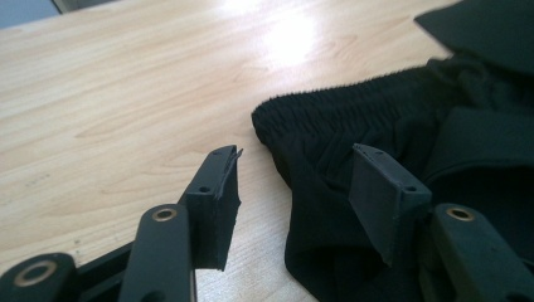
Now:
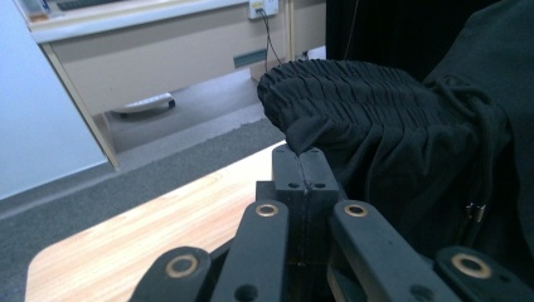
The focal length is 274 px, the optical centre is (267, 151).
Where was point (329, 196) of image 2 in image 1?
on the gripper
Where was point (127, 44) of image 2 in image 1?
out of view
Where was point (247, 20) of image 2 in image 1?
out of view
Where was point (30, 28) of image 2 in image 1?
out of view
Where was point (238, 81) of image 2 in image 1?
out of view
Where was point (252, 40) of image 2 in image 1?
out of view
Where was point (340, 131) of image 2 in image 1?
moved
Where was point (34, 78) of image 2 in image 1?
out of view
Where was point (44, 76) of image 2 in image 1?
out of view
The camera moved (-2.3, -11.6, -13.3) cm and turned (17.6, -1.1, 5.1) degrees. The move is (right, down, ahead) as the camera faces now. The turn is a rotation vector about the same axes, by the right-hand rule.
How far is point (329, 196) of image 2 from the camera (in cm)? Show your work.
In image 1: it moves with the camera, so can't triangulate
Estimated depth ≈ 8.2 cm
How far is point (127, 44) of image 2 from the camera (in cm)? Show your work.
In image 1: out of view, so can't triangulate
Estimated depth ≈ 121.0 cm
